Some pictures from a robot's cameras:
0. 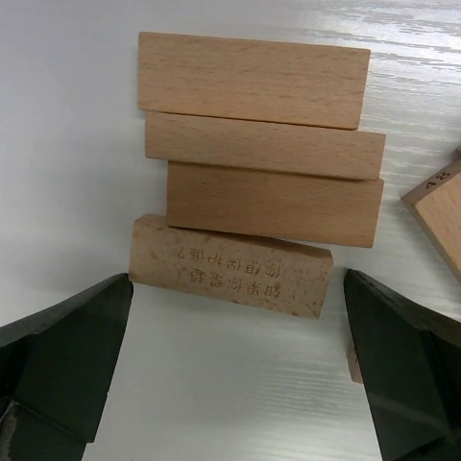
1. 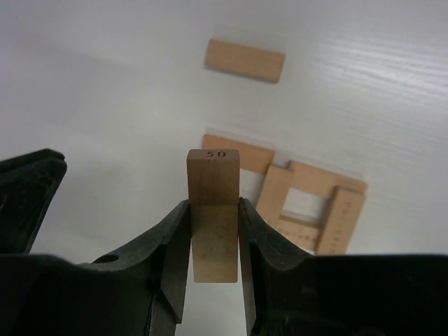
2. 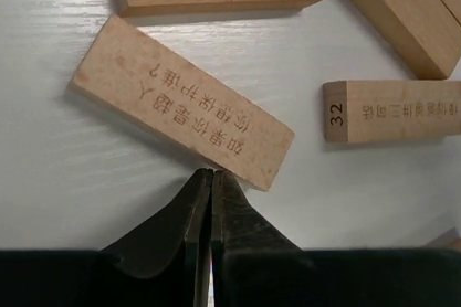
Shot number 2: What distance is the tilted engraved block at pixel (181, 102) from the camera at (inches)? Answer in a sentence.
The tilted engraved block at pixel (181, 102) appears at a camera distance of 5.4 inches.
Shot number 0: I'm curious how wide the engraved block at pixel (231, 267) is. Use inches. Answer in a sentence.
To grasp the engraved block at pixel (231, 267), the gripper must open about 1.0 inches.
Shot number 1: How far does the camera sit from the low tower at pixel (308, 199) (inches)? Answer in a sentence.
From the lens, the low tower at pixel (308, 199) is about 11.3 inches away.
